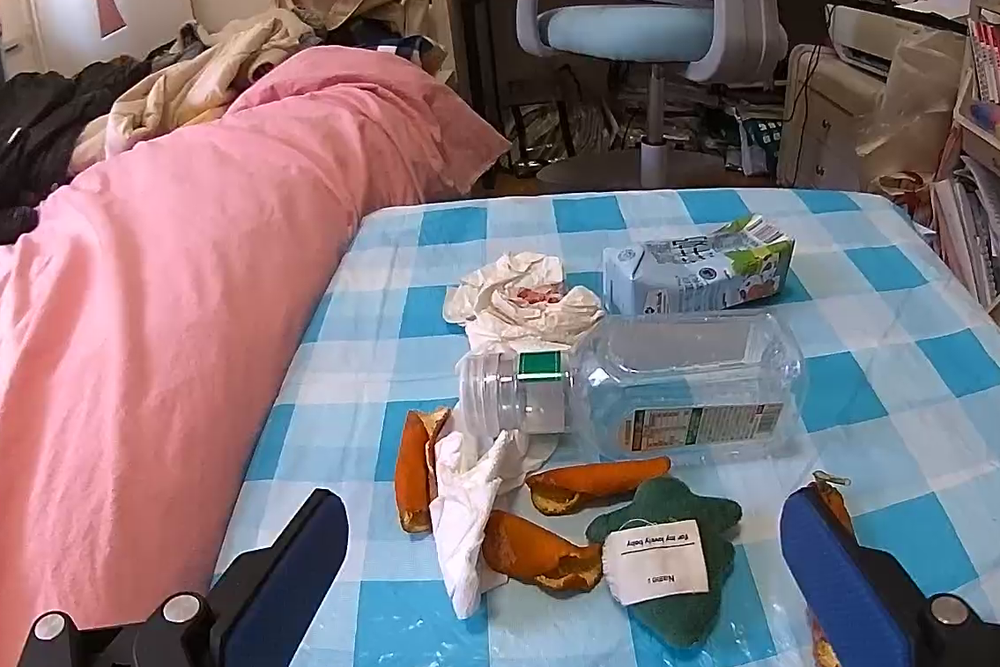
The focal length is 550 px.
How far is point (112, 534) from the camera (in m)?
0.175
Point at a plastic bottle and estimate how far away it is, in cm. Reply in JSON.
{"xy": [685, 388], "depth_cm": 23.2}
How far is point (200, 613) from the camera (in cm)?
6.2
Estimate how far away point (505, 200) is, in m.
0.470
